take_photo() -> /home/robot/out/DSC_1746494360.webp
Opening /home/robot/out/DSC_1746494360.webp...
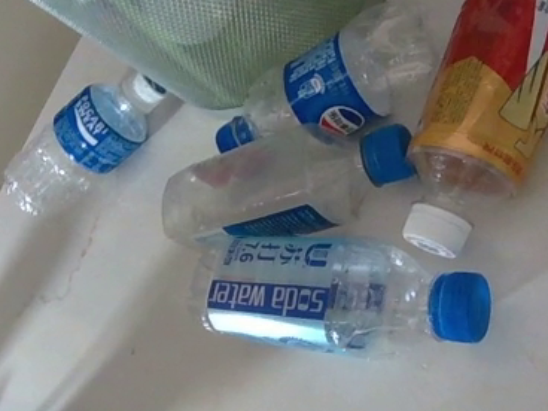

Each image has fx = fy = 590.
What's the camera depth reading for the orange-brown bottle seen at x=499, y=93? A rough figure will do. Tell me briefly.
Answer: I'd say 27 cm.
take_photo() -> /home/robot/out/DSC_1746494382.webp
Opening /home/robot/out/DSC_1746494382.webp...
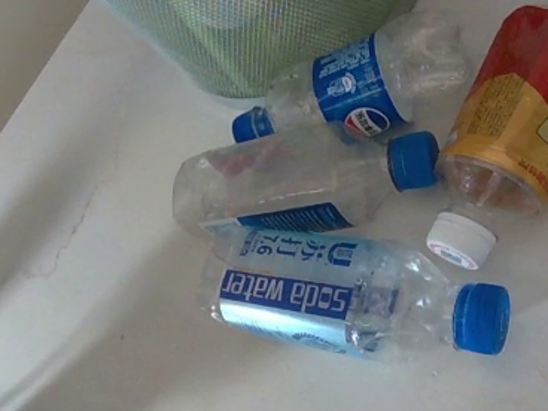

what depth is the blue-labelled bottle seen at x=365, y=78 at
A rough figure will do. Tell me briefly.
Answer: Depth: 33 cm.
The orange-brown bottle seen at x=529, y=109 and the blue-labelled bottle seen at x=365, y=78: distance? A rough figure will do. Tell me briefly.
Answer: Close to 10 cm.
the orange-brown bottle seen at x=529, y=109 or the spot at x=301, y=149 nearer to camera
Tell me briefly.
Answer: Should be the orange-brown bottle seen at x=529, y=109.
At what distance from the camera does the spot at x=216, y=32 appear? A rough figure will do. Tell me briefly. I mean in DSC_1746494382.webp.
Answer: Looks like 36 cm.
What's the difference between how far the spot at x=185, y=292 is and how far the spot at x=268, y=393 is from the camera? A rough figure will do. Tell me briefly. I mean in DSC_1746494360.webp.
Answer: 8 cm.
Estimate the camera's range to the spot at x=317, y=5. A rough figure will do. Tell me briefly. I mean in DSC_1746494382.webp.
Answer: The camera is 36 cm from the spot at x=317, y=5.
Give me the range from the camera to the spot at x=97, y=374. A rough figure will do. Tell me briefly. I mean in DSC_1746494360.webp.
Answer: It's roughly 44 cm from the lens.
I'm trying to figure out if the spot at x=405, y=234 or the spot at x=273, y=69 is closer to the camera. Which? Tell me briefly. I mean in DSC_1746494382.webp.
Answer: The spot at x=405, y=234, it seems.
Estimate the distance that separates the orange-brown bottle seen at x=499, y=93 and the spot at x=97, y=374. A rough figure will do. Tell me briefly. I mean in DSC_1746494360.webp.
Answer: 34 cm or so.
